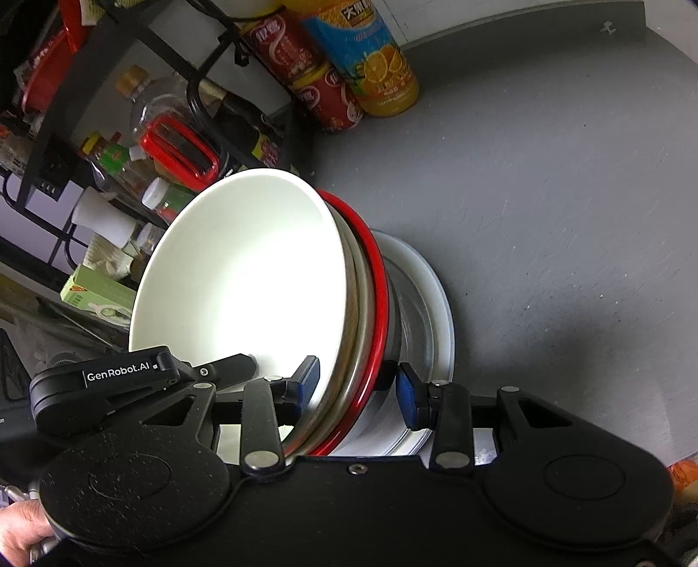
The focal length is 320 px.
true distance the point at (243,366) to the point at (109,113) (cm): 49
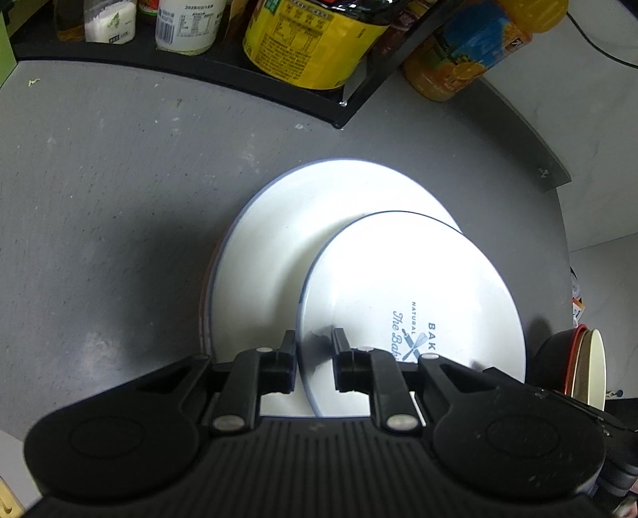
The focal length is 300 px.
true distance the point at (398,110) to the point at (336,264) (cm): 22
